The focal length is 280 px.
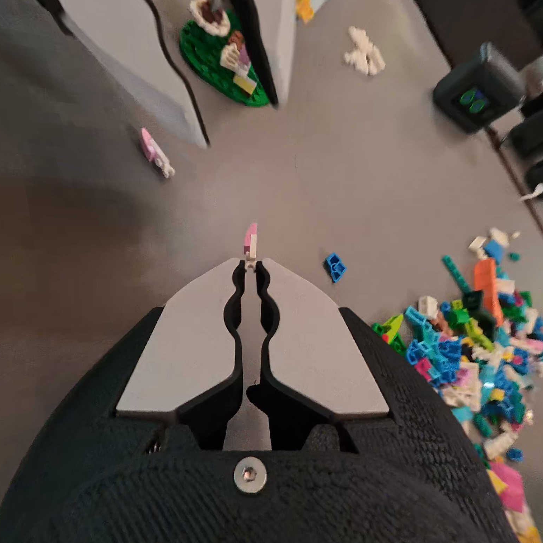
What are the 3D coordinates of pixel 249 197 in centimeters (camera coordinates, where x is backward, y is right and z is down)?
(-19.1, -1.6, -4.9)

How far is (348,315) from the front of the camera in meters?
0.093

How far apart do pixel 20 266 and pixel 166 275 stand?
63mm

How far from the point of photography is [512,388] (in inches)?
9.52

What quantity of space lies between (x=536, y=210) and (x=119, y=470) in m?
0.561

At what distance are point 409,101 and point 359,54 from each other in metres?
0.080

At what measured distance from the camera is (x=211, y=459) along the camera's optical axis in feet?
0.165

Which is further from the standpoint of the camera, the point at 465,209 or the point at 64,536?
the point at 465,209

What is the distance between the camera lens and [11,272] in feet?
0.381

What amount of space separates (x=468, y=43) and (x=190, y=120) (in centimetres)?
60.9

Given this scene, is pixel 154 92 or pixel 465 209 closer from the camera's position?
pixel 154 92

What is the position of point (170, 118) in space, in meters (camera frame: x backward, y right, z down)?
(-0.107, -0.039, -0.058)

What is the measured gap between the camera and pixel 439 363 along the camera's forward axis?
215mm

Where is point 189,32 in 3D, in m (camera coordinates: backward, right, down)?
(-0.202, -0.059, -0.169)

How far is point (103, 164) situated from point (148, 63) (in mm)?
77

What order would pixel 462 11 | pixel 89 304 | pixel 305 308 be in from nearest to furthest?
pixel 305 308 < pixel 89 304 < pixel 462 11

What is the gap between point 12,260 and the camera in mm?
118

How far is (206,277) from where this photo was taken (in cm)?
10.9

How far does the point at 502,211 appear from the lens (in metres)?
0.371

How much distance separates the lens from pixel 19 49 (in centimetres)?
14.7

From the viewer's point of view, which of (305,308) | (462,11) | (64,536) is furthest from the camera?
(462,11)

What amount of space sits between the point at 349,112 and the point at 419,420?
28.6 cm

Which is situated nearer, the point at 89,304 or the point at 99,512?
the point at 99,512
